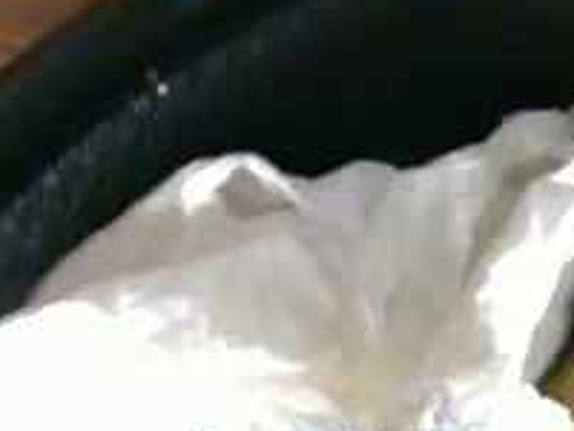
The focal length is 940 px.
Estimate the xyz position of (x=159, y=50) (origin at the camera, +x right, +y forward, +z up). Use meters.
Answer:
(-0.018, 0.139, 0.024)

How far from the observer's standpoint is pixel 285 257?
0.121 meters

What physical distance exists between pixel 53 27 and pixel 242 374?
0.202 feet

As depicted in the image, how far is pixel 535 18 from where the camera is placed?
0.149m

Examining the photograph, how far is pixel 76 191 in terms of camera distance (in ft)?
0.485

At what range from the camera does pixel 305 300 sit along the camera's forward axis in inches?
4.65

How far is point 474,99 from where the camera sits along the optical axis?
0.498ft

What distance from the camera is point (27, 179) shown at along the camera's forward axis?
145mm

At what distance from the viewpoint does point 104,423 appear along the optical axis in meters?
0.125

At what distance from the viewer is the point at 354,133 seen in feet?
0.496

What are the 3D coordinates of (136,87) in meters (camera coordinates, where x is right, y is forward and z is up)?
(-0.022, 0.142, 0.019)

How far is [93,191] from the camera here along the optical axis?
0.148m

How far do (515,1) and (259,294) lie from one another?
0.066 m

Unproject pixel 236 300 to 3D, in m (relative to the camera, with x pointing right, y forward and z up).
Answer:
(-0.006, 0.119, -0.010)
